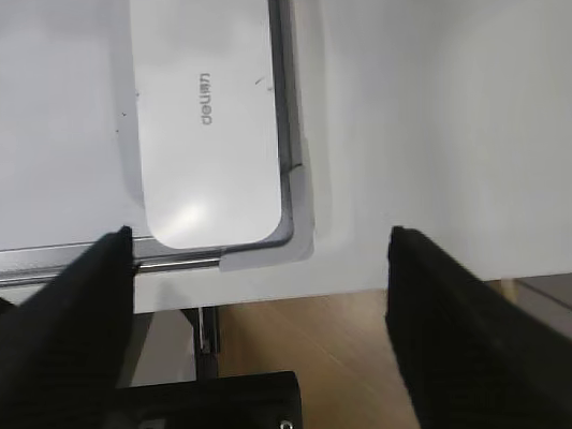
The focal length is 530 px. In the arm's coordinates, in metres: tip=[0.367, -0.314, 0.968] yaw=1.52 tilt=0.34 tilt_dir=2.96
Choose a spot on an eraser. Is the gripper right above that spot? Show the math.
Eraser: at (203, 101)
Spot straight below the gripper: (240, 189)
Error right in the picture ~ -0.016 m
Error up in the picture ~ 0.039 m
Picture right, in the arm's axes = (cos(yaw), sin(yaw)) = (cos(1.52), sin(1.52)) = (0.051, 0.999)
Picture up, in the arm's axes = (-sin(yaw), cos(yaw)) = (-0.999, 0.051)
Move = error right * picture right + error up * picture up = -0.016 * (0.051, 0.999) + 0.039 * (-0.999, 0.051) = (-0.040, -0.014) m
Target = tip + move = (0.367, -0.314) + (-0.040, -0.014) = (0.327, -0.328) m
Distance to move = sqrt((-0.040)**2 + (-0.014)**2) = 0.042 m
Lined up (within 0.02 m)? 0.042 >= 0.02, so no
